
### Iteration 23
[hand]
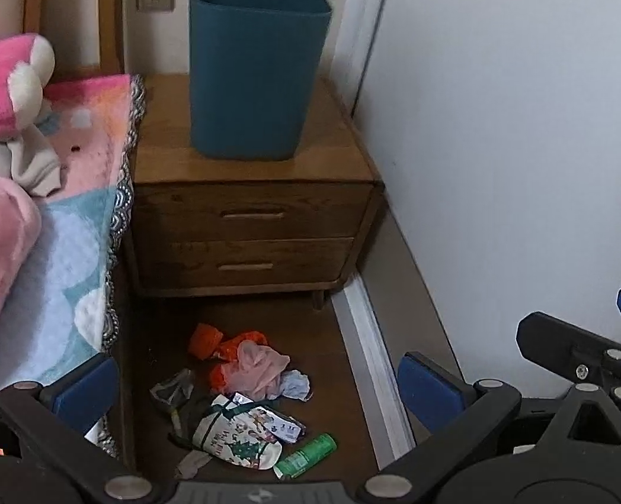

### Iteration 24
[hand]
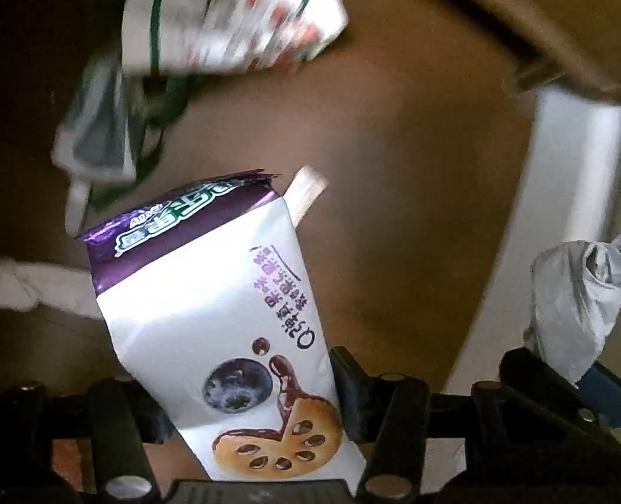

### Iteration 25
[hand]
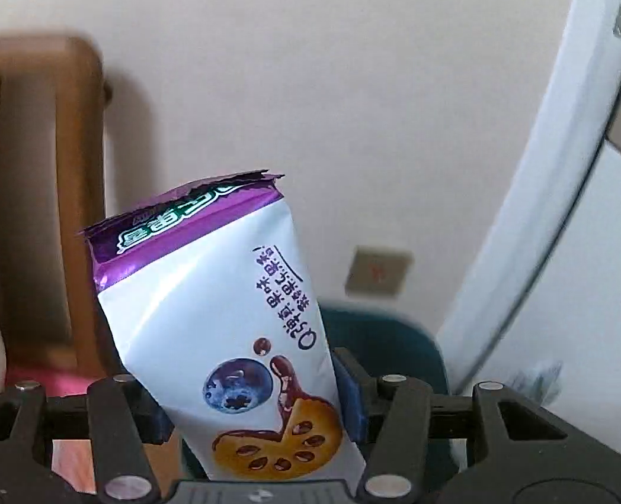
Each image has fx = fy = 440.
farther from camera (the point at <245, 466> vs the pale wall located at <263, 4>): the pale wall located at <263, 4>
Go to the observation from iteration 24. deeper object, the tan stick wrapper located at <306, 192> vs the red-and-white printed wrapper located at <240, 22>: the tan stick wrapper
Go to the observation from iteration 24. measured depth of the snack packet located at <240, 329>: 10.2 centimeters
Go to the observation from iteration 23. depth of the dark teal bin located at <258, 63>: 59.3 centimeters
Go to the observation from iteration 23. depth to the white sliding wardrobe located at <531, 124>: 50.5 centimeters
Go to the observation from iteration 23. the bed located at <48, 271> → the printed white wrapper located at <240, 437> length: 53.2 centimeters
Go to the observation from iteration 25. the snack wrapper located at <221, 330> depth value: 9.9 centimeters
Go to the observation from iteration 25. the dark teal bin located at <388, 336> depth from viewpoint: 44.7 centimeters
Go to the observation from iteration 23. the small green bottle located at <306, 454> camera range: 87.1 centimeters
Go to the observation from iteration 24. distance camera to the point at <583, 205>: 39.7 centimeters
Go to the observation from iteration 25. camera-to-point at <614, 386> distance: 41.3 centimeters
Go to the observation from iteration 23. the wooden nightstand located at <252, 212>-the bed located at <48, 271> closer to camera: the bed
